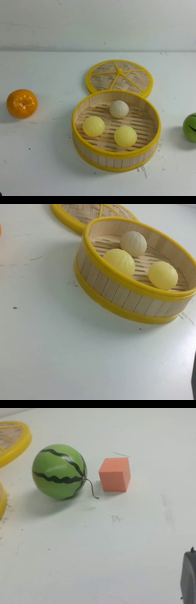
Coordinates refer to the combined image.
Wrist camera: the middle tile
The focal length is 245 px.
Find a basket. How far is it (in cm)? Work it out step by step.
Location: (123, 296)
Edges: (81, 244), (191, 299)
Size in pixels = √((191 - 81)² + (299 - 244)²) = 123 px
Actual size ≈ 19.4 cm
Depth = focal length × actual size / size in pixels = 245 × 19.4 / 123 = 38.6 cm
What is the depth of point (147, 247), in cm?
50.4
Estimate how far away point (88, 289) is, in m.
0.382
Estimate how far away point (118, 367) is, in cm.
31.1
